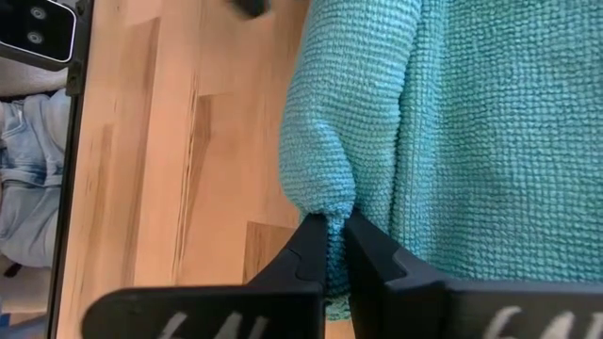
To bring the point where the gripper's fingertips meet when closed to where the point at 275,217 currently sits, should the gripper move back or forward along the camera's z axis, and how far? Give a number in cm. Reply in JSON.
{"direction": "forward", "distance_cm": 2.4}

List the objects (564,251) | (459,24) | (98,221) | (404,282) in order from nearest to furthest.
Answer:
(404,282)
(564,251)
(459,24)
(98,221)

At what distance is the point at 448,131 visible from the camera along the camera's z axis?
10.3cm

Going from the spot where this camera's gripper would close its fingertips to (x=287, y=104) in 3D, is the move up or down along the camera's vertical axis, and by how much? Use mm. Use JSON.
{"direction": "up", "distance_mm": 42}

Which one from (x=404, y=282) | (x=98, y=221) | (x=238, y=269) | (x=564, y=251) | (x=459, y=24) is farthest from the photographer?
(x=98, y=221)

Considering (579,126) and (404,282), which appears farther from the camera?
(579,126)

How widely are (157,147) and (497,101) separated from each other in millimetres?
170

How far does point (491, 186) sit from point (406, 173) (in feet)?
0.084

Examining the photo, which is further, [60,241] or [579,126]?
[60,241]

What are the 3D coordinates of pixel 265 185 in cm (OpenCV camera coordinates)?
(-1.7, 0.6, 13.8)

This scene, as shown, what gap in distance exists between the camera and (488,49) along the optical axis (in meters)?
0.099

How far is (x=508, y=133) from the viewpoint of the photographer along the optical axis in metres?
0.093

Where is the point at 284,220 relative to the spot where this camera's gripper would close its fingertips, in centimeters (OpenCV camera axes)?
(-1.9, 0.3, 2.2)

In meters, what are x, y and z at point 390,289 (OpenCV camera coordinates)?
(0.016, 0.022, 0.057)

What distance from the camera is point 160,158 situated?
7.04 inches

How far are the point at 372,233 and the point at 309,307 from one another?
5.3 cm

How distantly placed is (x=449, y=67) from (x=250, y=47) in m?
0.091

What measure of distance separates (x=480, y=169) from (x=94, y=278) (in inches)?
9.40

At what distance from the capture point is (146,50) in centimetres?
19.5

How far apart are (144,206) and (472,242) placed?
0.173m

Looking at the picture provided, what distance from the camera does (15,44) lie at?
0.200m

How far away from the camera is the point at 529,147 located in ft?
0.295

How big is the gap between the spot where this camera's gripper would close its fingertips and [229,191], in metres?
0.061

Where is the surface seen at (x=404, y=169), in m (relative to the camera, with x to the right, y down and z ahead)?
(0.035, 0.000, 0.105)

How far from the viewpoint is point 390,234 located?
0.345 feet

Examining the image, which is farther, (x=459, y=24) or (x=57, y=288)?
(x=57, y=288)

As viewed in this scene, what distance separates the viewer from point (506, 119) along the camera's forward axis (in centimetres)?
9.4
